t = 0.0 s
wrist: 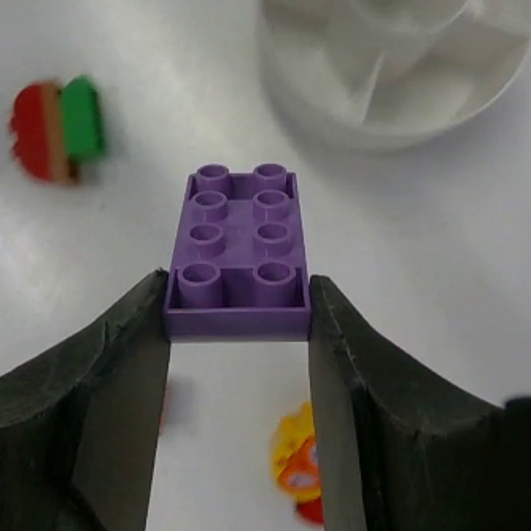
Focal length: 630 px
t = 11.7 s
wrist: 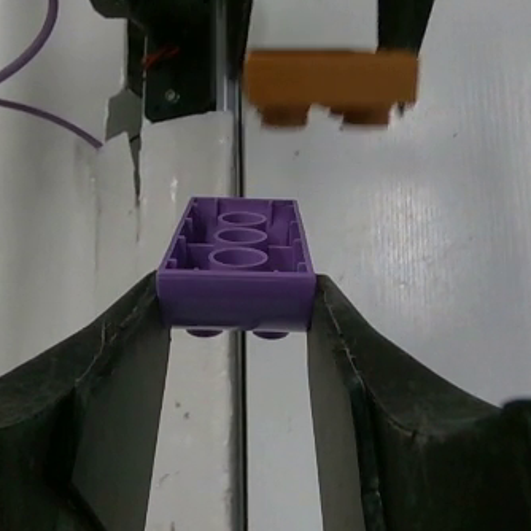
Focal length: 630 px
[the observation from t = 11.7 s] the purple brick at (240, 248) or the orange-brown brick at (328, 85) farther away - The purple brick.
